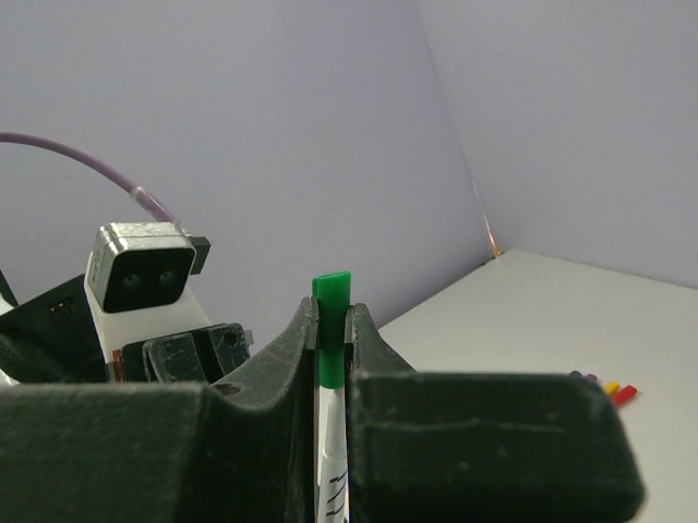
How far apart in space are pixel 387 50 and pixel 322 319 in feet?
2.609

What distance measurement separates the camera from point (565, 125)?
2.215 ft

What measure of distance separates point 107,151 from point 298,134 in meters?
0.310

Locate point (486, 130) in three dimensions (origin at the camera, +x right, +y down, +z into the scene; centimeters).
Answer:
(25.3, -25.0, 83.4)

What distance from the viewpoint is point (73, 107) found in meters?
0.635

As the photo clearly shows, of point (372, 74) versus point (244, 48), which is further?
point (372, 74)

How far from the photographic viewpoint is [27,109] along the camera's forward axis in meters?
0.614

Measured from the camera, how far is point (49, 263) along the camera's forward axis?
0.658m

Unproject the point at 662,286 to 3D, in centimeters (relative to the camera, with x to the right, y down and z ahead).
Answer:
(46.8, 4.2, 65.0)

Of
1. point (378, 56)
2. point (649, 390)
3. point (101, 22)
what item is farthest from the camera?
point (378, 56)

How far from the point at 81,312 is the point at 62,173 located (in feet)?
1.672

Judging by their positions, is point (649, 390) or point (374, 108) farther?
point (374, 108)

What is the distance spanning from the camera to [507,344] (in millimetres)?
664

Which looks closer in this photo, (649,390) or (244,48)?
(649,390)

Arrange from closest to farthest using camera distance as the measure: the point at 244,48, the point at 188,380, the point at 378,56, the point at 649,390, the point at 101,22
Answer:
the point at 188,380 < the point at 649,390 < the point at 101,22 < the point at 244,48 < the point at 378,56

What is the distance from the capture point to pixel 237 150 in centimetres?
73.9

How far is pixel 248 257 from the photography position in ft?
2.559

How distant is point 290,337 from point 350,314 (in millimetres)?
27

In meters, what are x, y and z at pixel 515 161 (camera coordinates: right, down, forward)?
(0.300, -0.183, 0.811)

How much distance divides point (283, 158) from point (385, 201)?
223mm

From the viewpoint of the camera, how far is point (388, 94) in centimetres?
83.2

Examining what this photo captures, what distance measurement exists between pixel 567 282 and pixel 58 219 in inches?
33.26

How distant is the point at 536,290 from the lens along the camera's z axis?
30.32 inches
